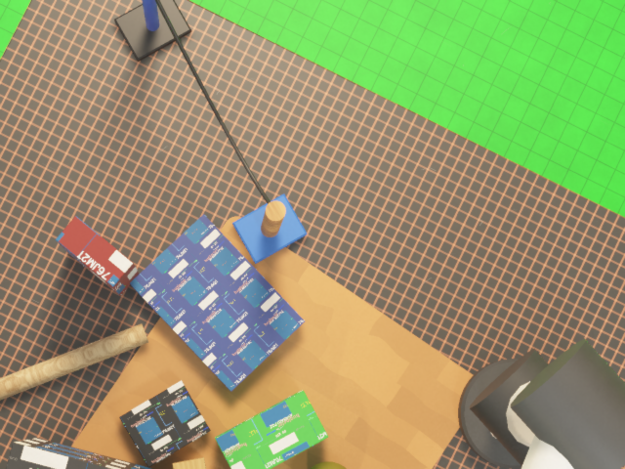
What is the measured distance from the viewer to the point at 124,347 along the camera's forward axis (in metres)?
2.333

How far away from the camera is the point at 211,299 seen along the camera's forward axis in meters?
2.336

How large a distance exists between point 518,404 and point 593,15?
1327 millimetres

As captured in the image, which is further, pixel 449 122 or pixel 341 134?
pixel 449 122

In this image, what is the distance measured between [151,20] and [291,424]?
20.42 inches

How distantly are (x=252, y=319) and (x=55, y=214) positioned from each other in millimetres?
281

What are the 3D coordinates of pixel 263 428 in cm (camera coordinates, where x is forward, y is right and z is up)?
(227.2, -5.9, -23.2)

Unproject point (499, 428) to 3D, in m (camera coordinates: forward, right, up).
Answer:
(2.176, 0.214, -0.222)

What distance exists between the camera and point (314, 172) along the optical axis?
2390mm

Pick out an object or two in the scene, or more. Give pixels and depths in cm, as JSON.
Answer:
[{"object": "box", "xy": [272, 435], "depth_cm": 227.2}]

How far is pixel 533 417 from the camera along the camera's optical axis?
1885 millimetres

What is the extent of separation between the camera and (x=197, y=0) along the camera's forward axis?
3.049 meters

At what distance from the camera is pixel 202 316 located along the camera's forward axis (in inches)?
91.88

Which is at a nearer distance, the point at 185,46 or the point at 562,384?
the point at 562,384

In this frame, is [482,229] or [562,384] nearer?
[562,384]

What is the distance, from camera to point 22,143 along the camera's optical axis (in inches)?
93.46

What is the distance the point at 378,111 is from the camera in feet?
7.878

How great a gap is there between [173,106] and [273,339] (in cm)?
32.2
